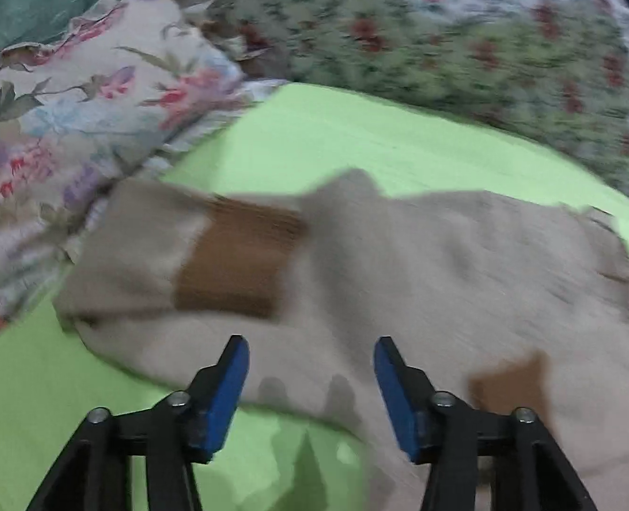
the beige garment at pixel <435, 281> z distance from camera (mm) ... 187
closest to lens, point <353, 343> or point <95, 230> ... point <353, 343>
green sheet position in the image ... <365, 138>
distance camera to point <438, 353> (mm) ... 160
